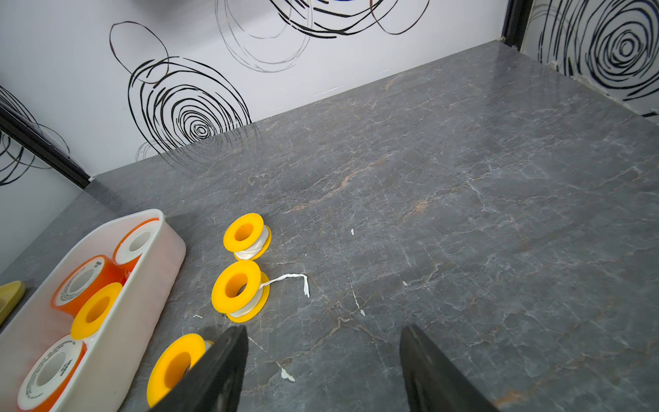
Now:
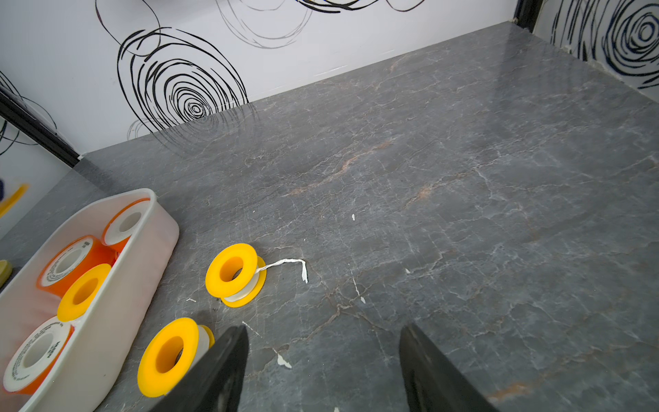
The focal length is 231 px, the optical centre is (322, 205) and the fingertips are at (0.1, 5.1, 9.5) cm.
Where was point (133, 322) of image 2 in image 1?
[141, 339]
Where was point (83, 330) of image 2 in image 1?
[96, 348]
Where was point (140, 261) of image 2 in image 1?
[149, 280]
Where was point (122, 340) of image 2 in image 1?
[132, 357]
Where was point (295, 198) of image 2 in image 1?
[296, 214]
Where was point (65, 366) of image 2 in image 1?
[79, 384]
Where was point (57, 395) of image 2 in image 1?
[70, 411]
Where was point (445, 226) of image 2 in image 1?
[440, 239]
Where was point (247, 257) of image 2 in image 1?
[251, 273]
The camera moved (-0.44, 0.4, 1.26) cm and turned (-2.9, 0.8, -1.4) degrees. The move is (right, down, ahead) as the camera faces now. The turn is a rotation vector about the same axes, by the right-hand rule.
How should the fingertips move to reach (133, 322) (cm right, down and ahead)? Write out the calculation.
Same point in image 1: (141, 339)
Lens distortion: small
Without the rotation = (141, 339) rotated by (2.9, -0.8, 1.4) degrees = (138, 321)
Disparity in x = 138 - 133 = 5 px, too small to triangulate
Depth ≈ 24.6 cm
Right of the camera ≈ -20.3 cm
Down from the camera ≈ 11.7 cm
Offset = (right, down, depth) - fingertips = (-20.3, 11.7, 24.6) - (0.1, 5.1, 9.5) = (-20.4, 6.6, 15.1) cm
Would closing now pinch that exact spot? no
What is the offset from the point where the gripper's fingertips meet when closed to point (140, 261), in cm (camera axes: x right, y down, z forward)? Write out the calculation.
Same point in image 1: (149, 280)
Lens distortion: small
Without the rotation = (149, 280) rotated by (2.9, -0.8, 1.4) degrees = (145, 264)
Disparity in x = 145 - 140 = 5 px, too small to triangulate
Depth ≈ 25.9 cm
Right of the camera ≈ -20.5 cm
Down from the camera ≈ 5.9 cm
Offset = (right, down, depth) - fingertips = (-20.5, 5.9, 25.9) - (0.1, 5.1, 9.5) = (-20.6, 0.8, 16.4) cm
Would closing now pinch that exact spot? no
